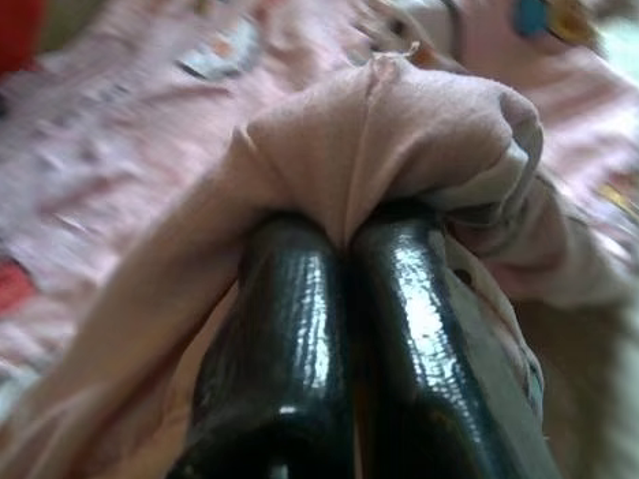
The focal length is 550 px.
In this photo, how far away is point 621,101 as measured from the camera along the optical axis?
48.3 centimetres

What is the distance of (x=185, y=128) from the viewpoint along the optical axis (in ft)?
1.918

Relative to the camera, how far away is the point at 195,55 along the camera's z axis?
67.6 centimetres

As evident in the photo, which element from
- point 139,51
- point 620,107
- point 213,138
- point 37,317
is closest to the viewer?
point 37,317

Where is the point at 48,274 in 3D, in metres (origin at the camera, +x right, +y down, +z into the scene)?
(-0.223, 0.029, 0.451)

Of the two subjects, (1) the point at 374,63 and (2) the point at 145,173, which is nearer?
(1) the point at 374,63

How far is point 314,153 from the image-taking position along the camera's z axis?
0.083 meters

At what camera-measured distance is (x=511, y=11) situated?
0.532 metres

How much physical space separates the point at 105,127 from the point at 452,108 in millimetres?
547

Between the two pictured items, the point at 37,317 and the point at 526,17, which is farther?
the point at 526,17

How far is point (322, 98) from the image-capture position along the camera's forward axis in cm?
8.7

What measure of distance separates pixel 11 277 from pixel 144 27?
457 millimetres

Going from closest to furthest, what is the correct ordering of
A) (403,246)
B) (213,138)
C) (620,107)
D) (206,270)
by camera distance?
(403,246) → (206,270) → (620,107) → (213,138)

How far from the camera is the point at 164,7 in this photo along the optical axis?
796 mm

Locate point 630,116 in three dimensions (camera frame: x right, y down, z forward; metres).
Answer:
(0.267, -0.106, 0.461)

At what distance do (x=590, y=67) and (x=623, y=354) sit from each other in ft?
0.973

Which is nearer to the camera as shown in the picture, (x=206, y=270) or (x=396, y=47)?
(x=206, y=270)

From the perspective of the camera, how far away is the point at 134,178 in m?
0.532

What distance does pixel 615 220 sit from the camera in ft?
1.302

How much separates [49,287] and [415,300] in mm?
443

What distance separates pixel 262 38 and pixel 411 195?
0.676 m

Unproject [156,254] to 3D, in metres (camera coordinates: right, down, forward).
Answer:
(-0.030, 0.003, 0.102)

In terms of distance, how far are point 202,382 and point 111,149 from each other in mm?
531
